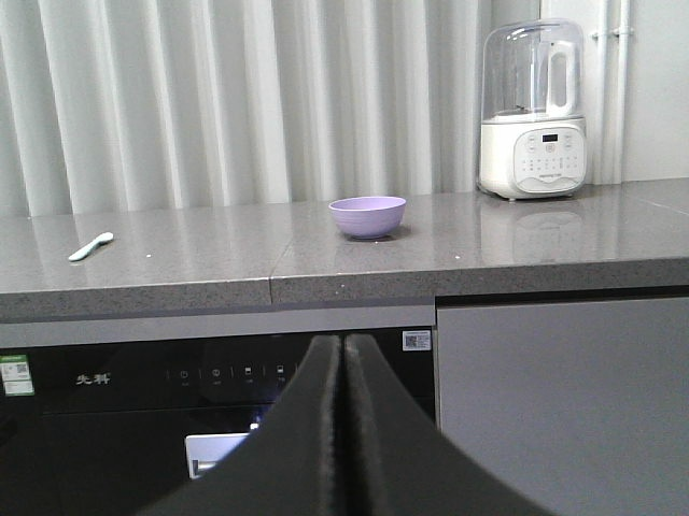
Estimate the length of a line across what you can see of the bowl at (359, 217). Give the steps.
True size ~ 11.2 cm
Edge pixels: (334, 217), (402, 217)
Apparent size = 402 - 334 = 68 px
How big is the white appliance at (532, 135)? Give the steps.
True size ~ 35.4 cm
Edge pixels: (532, 22), (532, 197)
Apparent size = 197 - 22 = 175 px
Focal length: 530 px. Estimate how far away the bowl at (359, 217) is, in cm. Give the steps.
Depth = focal length * true size / apparent size = 530 * 11.2 / 68 = 87.3 cm
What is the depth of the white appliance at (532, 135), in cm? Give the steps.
Depth = focal length * true size / apparent size = 530 * 35.4 / 175 = 107.2 cm
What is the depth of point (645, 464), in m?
0.78
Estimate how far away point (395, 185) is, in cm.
134.2
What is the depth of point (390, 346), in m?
0.78
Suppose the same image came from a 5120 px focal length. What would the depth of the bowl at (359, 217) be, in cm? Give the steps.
Depth = focal length * true size / apparent size = 5120 * 11.2 / 68 = 843.3 cm
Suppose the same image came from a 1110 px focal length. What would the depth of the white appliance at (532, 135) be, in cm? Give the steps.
Depth = focal length * true size / apparent size = 1110 * 35.4 / 175 = 224.5 cm
